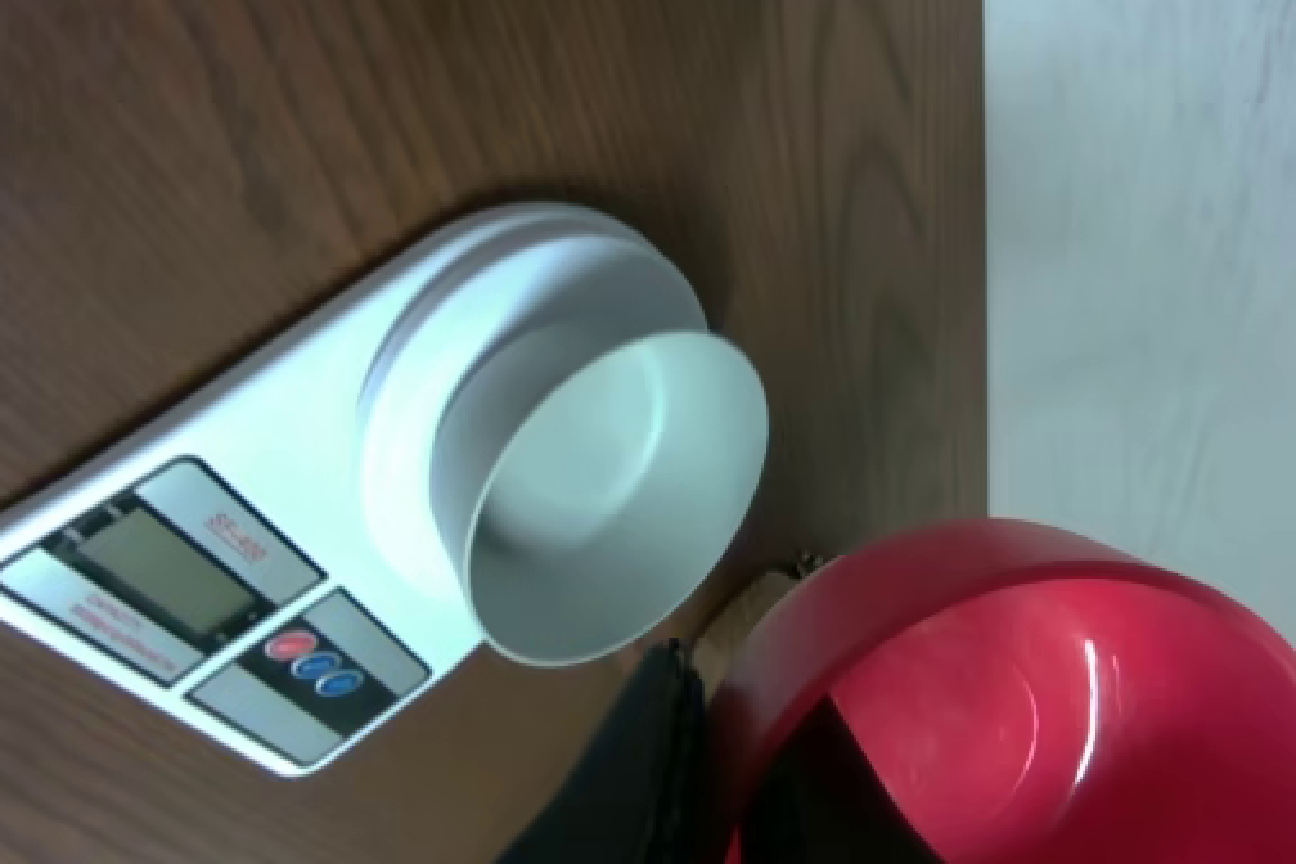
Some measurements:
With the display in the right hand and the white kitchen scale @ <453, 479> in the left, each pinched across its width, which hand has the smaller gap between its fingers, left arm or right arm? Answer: right arm
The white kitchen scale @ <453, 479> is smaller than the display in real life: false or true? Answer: false
